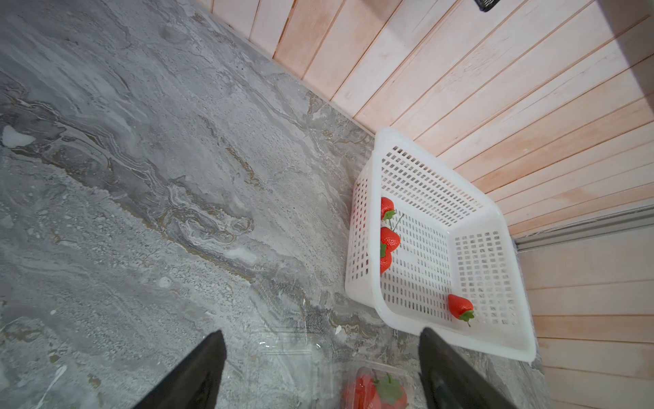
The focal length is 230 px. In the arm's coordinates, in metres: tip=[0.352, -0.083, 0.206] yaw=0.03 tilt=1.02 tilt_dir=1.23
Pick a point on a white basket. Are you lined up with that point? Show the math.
White basket: at (384, 136)
Spot straight below the gripper: (228, 331)
Error right in the picture ≈ 0.151 m
Error up in the picture ≈ 0.231 m
Picture right, in the arm's axes = (cos(yaw), sin(yaw)) = (cos(0.03), sin(0.03)) = (1.000, 0.030)
Picture up, in the arm's axes = (-sin(yaw), cos(yaw)) = (-0.030, 1.000)
Move = error right × picture right + error up × picture up = 0.151 × (1.000, 0.030) + 0.231 × (-0.030, 1.000) = (0.144, 0.236) m
Target = tip + move = (0.352, -0.083) + (0.144, 0.236) = (0.496, 0.153) m
Length of the move = √(0.144² + 0.236²) = 0.276 m
Lined up (within 0.02 m)? 0.276 ≥ 0.02, so no
